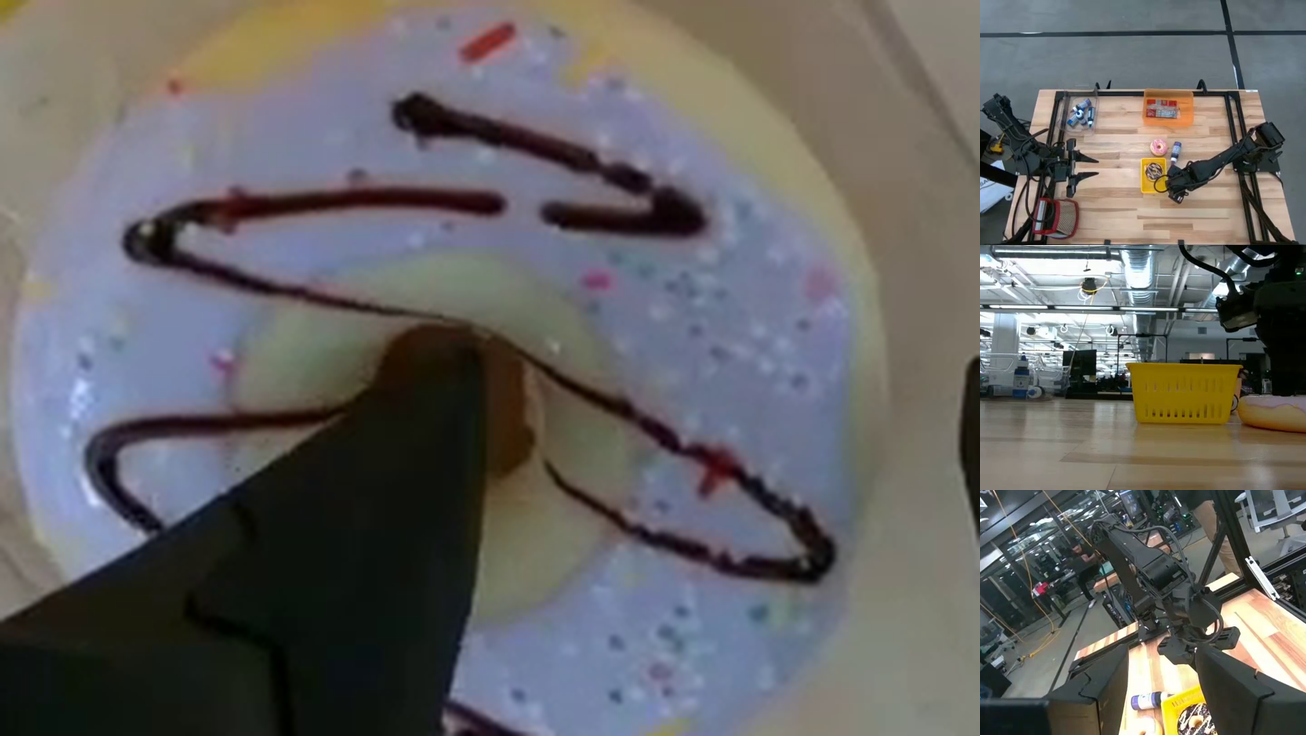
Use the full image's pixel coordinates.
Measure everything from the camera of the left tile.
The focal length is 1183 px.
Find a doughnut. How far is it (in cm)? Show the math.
Location: (542, 266)
Endpoints: (171, 74), (766, 704)
Apparent span = sqrt((766 - 171)**2 + (704 - 74)**2) = 867 px
Real span ~ 7.6 cm
Distance = focal length * real span / apparent span = 1183 * 7.6 / 867 = 10.4 cm
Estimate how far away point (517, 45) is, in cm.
9.6
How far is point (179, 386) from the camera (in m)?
0.103
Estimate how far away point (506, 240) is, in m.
0.098
